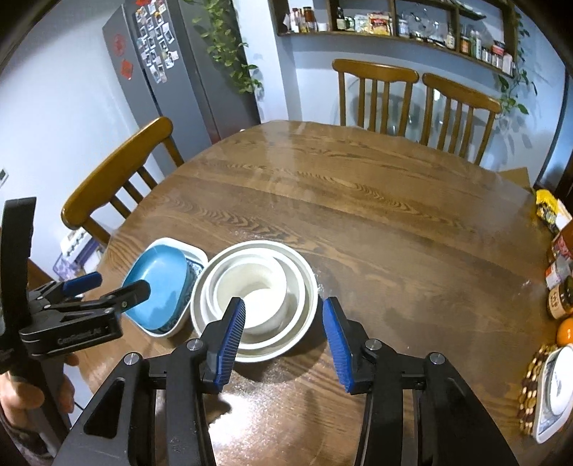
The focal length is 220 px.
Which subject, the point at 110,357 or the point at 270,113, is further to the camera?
the point at 270,113

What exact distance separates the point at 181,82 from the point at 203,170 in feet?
2.623

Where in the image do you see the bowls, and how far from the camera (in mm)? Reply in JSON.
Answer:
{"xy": [258, 287], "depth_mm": 248}

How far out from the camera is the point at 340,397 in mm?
177

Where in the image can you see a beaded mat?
(528,395)

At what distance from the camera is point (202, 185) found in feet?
1.443

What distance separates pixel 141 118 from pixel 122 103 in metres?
0.232

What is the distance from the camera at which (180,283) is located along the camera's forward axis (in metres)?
0.271

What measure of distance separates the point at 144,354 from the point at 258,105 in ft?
4.692

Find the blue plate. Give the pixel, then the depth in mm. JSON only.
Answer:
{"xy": [157, 283], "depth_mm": 282}

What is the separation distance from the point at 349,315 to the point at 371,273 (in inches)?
2.50

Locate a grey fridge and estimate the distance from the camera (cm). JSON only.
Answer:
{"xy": [172, 71], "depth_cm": 79.6}

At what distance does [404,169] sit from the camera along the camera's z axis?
0.388m

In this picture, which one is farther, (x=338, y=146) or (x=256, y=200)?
(x=338, y=146)

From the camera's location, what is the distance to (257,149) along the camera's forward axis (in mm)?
501

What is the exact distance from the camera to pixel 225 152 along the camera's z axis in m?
0.519

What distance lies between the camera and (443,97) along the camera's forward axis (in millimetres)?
725

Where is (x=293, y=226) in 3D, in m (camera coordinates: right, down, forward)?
(0.011, -0.010, 0.331)

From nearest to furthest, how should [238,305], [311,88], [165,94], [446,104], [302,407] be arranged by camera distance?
1. [238,305]
2. [302,407]
3. [446,104]
4. [165,94]
5. [311,88]

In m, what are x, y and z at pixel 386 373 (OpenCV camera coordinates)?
(0.035, 0.048, 0.060)

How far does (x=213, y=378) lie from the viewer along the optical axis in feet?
0.204
